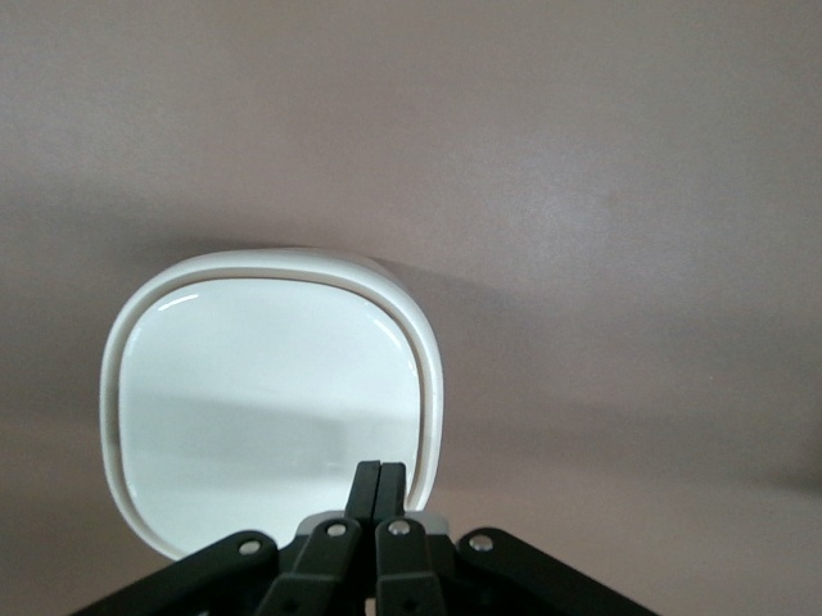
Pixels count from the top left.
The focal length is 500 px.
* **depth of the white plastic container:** 18.8 cm
